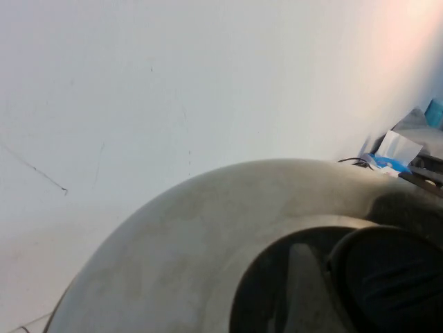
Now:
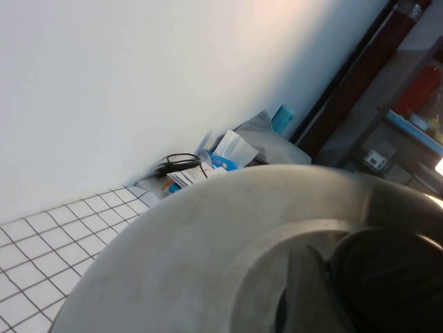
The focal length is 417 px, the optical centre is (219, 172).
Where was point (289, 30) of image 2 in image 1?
[435, 23]
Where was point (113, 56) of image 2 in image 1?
[298, 84]
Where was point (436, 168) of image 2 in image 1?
out of view
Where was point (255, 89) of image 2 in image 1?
[408, 87]
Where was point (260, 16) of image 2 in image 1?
[408, 18]
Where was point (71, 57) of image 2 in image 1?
[273, 91]
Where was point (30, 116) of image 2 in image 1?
[249, 141]
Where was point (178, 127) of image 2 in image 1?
[344, 135]
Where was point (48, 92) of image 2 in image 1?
[259, 121]
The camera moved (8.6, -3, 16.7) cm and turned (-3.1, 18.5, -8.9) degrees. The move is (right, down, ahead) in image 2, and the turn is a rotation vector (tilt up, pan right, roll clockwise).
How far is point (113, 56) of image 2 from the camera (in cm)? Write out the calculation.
In image 1: (298, 84)
Lens distortion: small
Corrected for the turn = (298, 84) rotated by (3.1, -18.5, 8.9) degrees = (177, 64)
Shift in x = 177 − 113 = 64 px
Pixels from centre = 177 − 219 = -42 px
Depth = (focal length × move right − pixels from centre × move ahead) ÷ shift = (417 × 8.6 − (-42) × 16.7) ÷ 64 = (3586.2 − (-701.4)) ÷ 64 = 4287.6 ÷ 64 = 67.0 cm
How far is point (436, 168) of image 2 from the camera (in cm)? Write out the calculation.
In image 1: out of view, so can't triangulate
Depth by eye ≈ 249.1 cm
